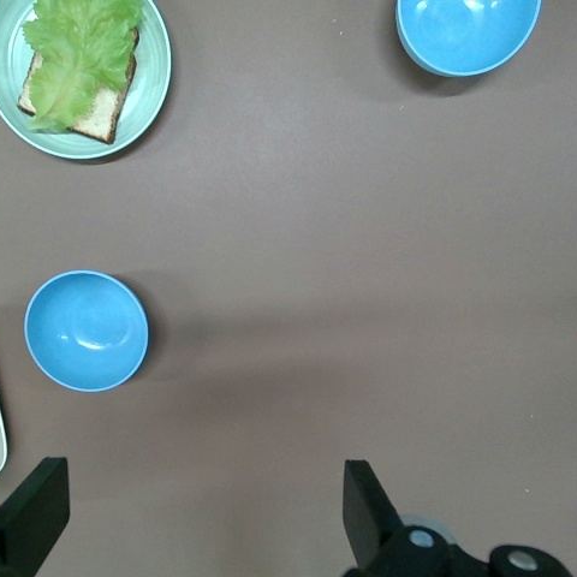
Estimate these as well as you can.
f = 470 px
The blue bowl at pixel (85,327) sits 41.6cm from the gripper's fingertips.
